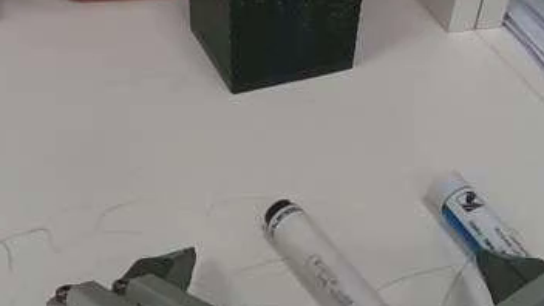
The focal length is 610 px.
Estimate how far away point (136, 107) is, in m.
0.30
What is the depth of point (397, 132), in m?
0.29
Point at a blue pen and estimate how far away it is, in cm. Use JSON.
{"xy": [478, 221], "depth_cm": 23.3}
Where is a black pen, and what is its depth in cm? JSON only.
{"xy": [319, 261], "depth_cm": 22.0}
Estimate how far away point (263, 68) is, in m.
0.31
